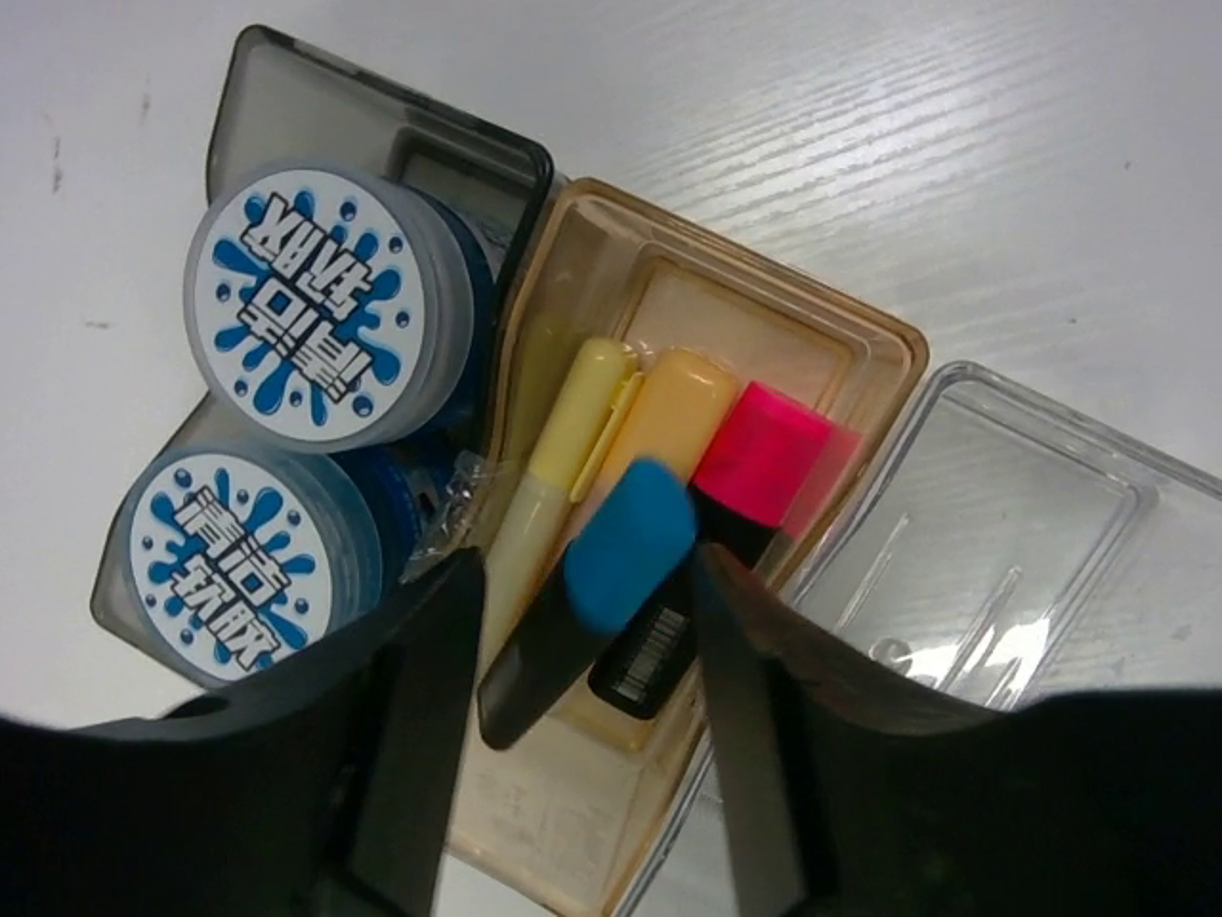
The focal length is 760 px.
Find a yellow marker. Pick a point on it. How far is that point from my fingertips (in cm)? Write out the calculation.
Where the fingertips would meet: at (588, 562), depth ~ 14.9 cm
Yellow marker: at (592, 405), depth ~ 20.1 cm
Ahead = object depth - fingertip depth = 20.1 - 14.9 = 5.2 cm
Right of the fingertips ~ -0.1 cm
Down from the fingertips ~ -3.5 cm
Straight-line distance = sqrt(ahead**2 + right**2 + down**2) = sqrt(5.2**2 + (-0.1)**2 + (-3.5)**2) = 6.3 cm
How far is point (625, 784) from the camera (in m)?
0.229
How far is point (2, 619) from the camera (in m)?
0.294
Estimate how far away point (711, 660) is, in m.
0.124
